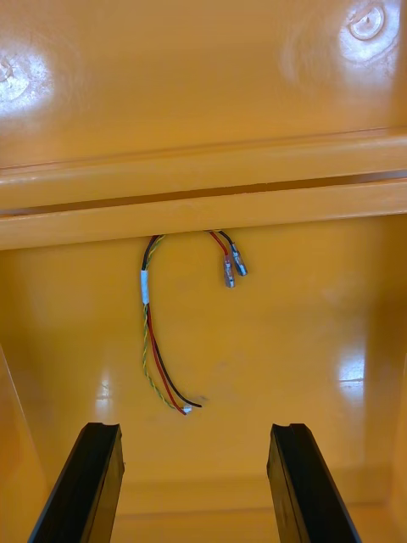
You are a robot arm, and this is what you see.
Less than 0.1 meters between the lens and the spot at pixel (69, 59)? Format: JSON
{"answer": false}
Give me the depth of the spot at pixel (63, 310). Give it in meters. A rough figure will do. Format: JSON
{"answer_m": 0.24}
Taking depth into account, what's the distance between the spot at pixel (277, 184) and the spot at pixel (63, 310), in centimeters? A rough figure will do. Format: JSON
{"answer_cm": 17}
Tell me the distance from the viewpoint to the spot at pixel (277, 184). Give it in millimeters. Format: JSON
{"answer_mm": 148}
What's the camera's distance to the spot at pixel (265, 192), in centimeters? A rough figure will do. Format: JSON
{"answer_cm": 15}
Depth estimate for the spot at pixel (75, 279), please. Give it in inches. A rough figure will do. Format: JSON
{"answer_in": 9}
